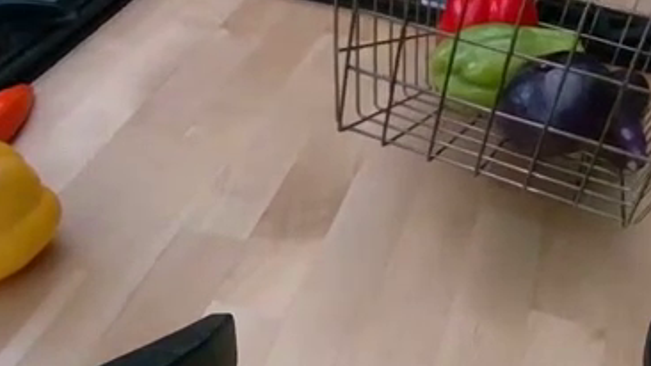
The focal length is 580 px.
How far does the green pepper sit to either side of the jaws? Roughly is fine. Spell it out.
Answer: right by five centimetres
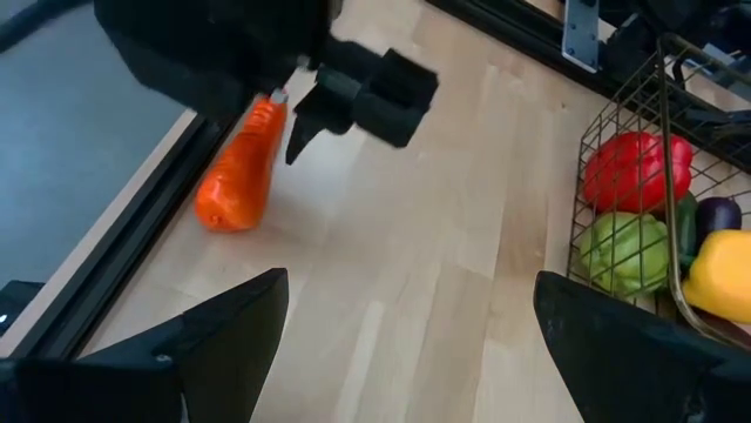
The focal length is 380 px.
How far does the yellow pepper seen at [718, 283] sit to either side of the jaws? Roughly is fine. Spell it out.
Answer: right by twenty-six centimetres
